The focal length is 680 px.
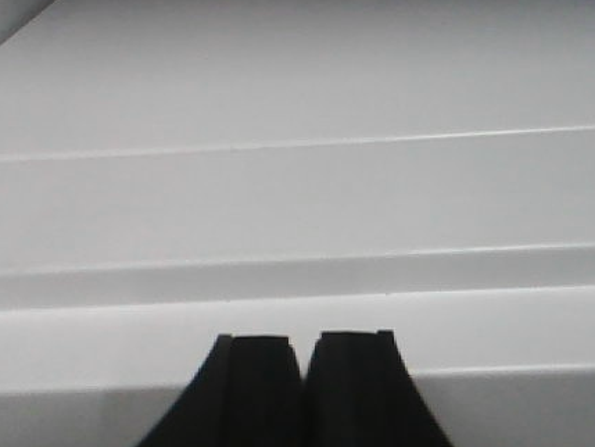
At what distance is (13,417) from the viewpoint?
5.36 inches

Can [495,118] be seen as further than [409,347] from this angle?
Yes

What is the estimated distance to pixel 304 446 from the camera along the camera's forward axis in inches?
3.38

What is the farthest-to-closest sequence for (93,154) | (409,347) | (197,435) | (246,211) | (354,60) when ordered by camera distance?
1. (354,60)
2. (93,154)
3. (246,211)
4. (409,347)
5. (197,435)

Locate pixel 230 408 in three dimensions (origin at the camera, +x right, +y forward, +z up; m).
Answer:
(-0.009, 0.091, -0.024)

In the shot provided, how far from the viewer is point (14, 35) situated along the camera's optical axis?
12.84 inches

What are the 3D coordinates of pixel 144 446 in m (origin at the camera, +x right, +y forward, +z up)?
(-0.017, 0.080, -0.026)

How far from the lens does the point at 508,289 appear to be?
0.147m

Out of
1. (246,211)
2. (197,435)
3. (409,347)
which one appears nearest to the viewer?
(197,435)

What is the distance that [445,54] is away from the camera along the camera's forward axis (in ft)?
0.864

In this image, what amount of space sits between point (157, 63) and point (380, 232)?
6.35 inches

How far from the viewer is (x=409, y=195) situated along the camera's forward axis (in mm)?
170

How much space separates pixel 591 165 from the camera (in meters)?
0.177

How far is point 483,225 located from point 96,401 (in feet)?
0.298

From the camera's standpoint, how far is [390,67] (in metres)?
0.255

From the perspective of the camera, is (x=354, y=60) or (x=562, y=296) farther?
(x=354, y=60)

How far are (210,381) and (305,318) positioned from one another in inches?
1.96

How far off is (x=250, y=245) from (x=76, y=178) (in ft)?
0.208

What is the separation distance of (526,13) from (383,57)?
8.1 centimetres

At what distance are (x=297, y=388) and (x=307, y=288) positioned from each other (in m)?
0.055

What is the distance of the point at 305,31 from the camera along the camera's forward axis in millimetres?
305

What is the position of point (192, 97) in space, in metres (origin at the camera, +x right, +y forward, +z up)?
(-0.037, 0.243, 0.045)
